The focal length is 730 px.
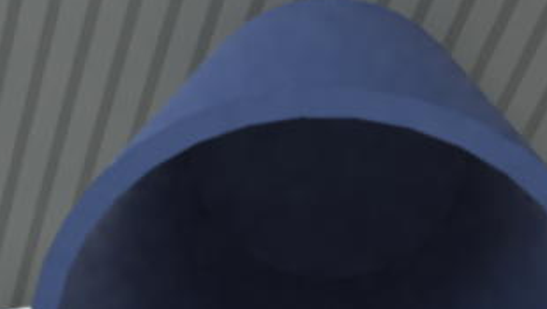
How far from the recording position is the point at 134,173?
7.8 centimetres

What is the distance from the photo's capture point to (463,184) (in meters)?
0.17

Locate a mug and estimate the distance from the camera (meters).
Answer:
(330, 299), 0.169 meters

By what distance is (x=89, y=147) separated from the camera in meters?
0.18

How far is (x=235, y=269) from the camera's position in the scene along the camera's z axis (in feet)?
0.55

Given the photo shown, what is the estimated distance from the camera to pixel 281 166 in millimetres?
172

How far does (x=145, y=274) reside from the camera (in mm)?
126

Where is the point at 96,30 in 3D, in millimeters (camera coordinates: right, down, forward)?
(-41, -28, 170)

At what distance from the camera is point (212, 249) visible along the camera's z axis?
0.542 ft

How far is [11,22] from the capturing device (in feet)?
0.56
